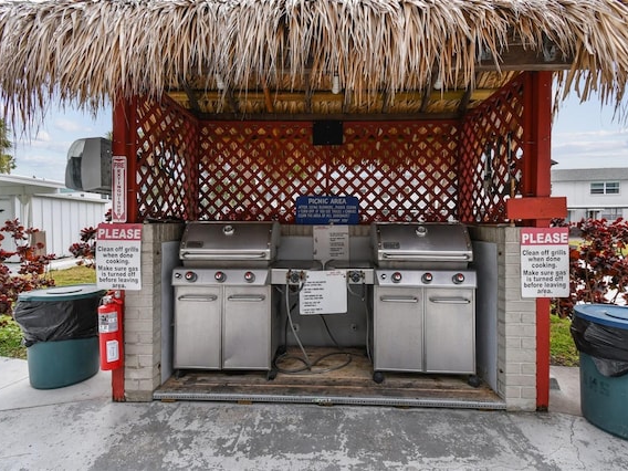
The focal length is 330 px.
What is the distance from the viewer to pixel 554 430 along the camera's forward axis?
234 centimetres

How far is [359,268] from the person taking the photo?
3023 millimetres

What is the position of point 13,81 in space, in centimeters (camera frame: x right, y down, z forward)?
(-206, -106, 235)

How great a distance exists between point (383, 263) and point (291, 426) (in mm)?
1479

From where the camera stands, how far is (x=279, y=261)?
139 inches

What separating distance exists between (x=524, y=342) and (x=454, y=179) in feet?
6.50

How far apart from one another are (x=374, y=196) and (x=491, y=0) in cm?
210

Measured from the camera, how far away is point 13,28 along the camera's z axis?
91.2 inches

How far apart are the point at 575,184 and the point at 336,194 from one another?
26.2 meters

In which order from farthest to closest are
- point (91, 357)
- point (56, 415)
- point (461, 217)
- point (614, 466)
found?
1. point (461, 217)
2. point (91, 357)
3. point (56, 415)
4. point (614, 466)

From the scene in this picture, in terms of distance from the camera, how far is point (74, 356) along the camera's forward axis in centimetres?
310

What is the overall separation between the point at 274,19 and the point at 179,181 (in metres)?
2.06

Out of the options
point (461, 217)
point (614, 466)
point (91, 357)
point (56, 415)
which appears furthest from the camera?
point (461, 217)

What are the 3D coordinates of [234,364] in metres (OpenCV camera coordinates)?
(-0.70, 1.14, 2.99)

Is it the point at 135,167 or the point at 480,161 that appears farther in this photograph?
the point at 480,161

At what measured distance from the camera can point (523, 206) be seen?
255 cm

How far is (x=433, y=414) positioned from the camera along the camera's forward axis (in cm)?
256

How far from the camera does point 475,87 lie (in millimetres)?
3383

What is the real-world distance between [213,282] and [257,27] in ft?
6.52

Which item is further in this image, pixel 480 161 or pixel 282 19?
pixel 480 161

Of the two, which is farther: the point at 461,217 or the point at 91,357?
the point at 461,217

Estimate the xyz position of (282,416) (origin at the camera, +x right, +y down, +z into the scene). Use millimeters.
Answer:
(-235, 1363, 2534)

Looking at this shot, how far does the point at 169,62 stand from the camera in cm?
226
